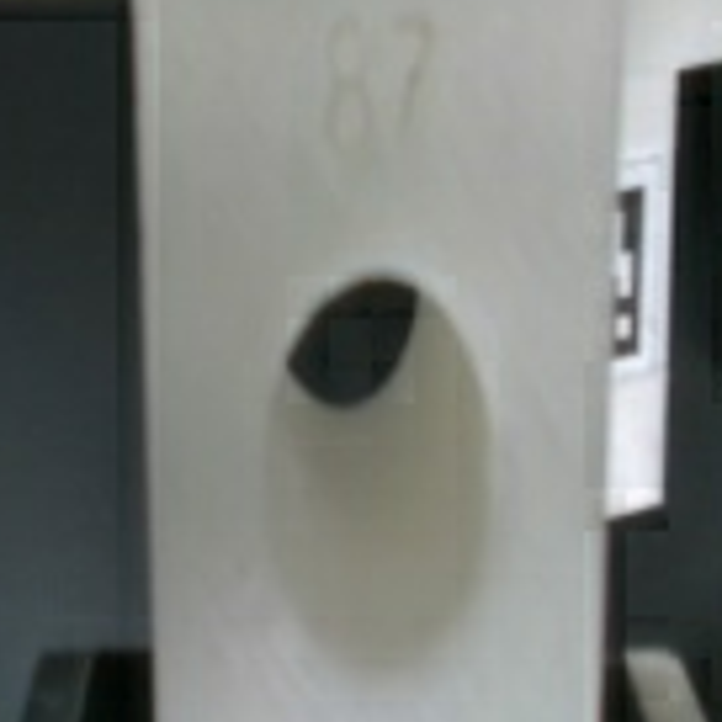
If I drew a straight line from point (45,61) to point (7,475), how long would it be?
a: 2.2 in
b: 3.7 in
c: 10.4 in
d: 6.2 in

a

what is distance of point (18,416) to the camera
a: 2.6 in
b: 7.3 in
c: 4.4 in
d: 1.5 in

b

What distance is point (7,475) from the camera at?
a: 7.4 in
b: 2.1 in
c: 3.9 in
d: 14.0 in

a

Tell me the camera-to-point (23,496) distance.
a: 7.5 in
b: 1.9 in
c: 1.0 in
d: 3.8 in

a

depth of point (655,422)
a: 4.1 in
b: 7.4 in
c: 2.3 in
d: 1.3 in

b

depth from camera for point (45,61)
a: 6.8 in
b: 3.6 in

a

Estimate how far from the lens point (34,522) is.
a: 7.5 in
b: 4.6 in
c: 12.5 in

a

